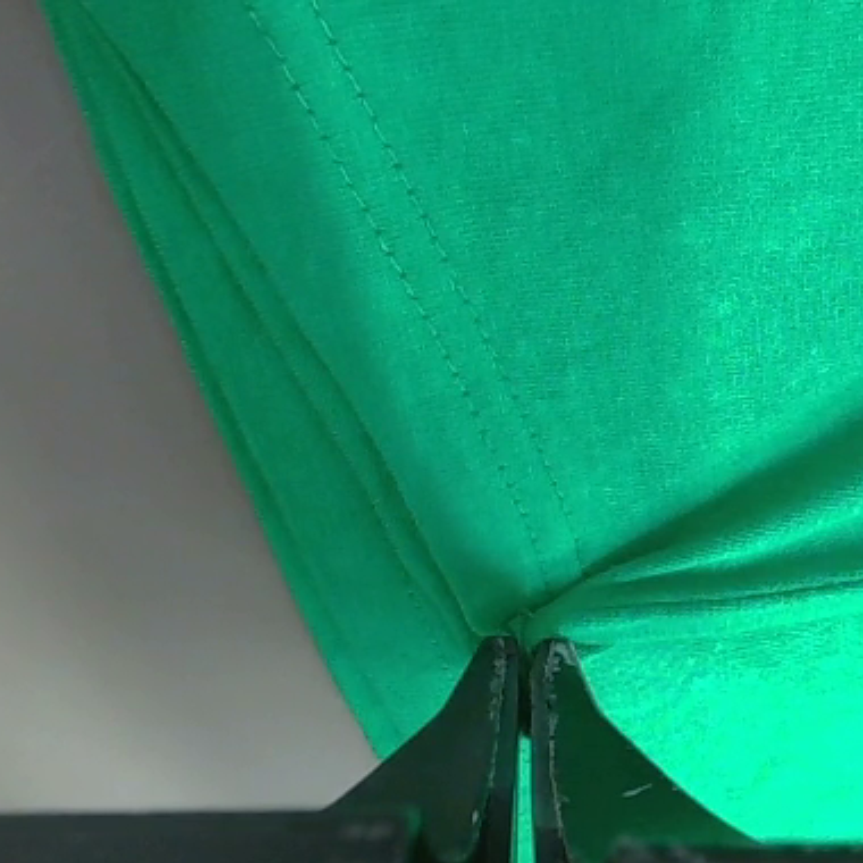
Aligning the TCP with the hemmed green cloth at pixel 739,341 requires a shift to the right.
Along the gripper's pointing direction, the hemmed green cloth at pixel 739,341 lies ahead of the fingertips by 2 centimeters.
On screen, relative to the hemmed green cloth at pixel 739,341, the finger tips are lower.
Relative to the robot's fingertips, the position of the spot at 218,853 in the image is lower.
